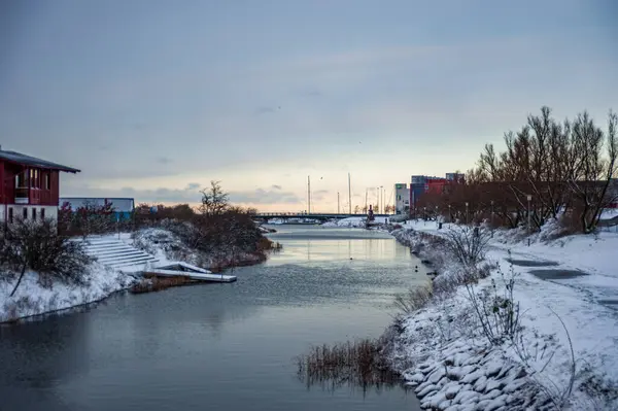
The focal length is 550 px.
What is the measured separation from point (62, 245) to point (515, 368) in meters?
23.2

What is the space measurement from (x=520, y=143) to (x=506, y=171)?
5508 millimetres

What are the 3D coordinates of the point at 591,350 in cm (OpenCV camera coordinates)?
(549, 282, 1059)

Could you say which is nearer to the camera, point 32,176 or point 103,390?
point 103,390

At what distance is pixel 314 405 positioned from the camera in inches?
527

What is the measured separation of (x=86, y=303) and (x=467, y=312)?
19.0 metres

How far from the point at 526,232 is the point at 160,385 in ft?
126

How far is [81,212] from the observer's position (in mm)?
50781

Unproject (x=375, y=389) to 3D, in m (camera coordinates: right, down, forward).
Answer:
(1.74, 4.82, 14.27)

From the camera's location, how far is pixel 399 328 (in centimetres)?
1845

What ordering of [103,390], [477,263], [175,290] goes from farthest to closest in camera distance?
[175,290] → [477,263] → [103,390]

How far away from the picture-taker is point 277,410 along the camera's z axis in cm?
1307

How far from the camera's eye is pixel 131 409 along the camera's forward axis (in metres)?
13.1

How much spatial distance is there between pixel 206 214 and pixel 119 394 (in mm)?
41353

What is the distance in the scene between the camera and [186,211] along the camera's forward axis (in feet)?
218

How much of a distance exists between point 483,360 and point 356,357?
15.4ft

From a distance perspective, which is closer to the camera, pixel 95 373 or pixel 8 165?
pixel 95 373

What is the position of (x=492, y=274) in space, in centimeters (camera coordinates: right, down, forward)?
(739, 278, 2195)

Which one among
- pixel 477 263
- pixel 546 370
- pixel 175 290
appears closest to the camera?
pixel 546 370

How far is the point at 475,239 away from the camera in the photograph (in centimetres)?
2870

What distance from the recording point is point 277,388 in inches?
573

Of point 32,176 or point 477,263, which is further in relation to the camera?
point 32,176

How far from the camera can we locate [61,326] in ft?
72.6
